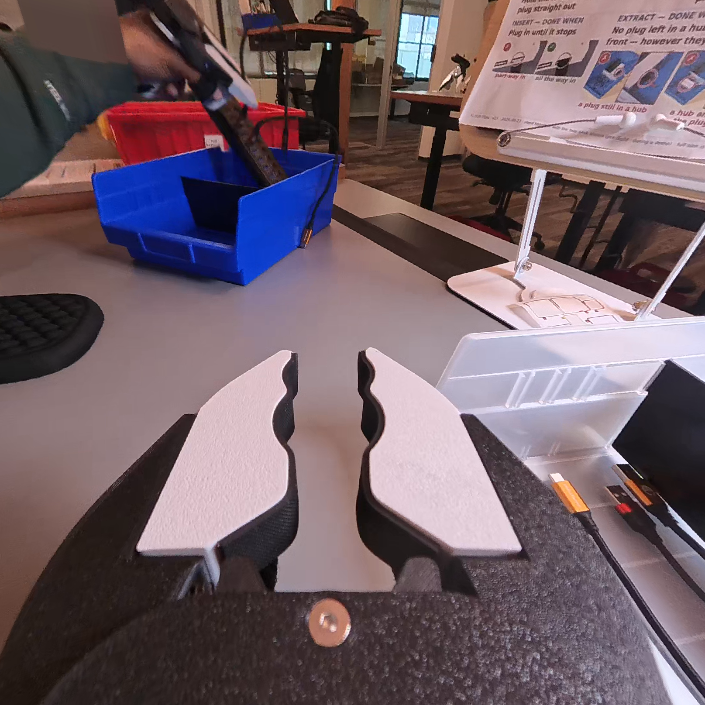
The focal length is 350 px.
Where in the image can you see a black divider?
(690, 433)

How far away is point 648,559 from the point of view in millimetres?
202

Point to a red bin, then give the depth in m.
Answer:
(164, 134), 0.728 m

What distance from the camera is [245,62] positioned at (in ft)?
16.51

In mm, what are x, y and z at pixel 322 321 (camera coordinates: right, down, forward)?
(-34, -30, 381)

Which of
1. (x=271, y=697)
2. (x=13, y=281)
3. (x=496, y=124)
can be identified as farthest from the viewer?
(x=13, y=281)

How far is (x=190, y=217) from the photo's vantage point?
0.56 m

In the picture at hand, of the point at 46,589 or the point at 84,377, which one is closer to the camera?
the point at 46,589

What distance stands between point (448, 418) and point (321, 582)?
0.14 m

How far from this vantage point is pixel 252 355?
32.7 centimetres

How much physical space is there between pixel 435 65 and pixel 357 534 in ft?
18.71

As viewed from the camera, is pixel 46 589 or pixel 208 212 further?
pixel 208 212

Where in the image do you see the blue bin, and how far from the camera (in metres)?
(273, 229), 0.446 metres

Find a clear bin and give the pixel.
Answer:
(545, 365)

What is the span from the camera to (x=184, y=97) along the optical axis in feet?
3.08

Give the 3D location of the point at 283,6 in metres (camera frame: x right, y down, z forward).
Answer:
(-0.577, -2.749, 3.008)

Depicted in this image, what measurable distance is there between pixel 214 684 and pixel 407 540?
0.124 ft

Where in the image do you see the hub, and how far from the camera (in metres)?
(255, 147), 0.523 metres

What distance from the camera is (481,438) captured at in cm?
8.8

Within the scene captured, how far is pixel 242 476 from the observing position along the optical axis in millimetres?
73

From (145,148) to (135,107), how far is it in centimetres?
21.1

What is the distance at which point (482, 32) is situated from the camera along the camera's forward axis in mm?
4546
